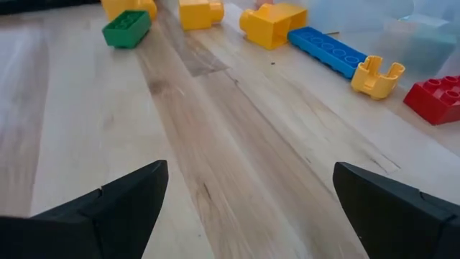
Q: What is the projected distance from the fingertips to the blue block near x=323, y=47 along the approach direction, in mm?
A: 168 millimetres or so.
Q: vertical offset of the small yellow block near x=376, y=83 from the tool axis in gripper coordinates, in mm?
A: Shift 24 millimetres up.
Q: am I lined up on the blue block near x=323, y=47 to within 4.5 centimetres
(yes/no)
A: No
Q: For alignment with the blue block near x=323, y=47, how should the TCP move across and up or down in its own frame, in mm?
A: You'd move 88 millimetres right and 52 millimetres up.
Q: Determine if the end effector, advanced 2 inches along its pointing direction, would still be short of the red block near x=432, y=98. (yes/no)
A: Yes
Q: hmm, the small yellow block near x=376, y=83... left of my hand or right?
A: I'm going with right.
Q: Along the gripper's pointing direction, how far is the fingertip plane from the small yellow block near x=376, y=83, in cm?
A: Looks like 10.2 centimetres.
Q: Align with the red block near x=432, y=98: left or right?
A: Easy: right.
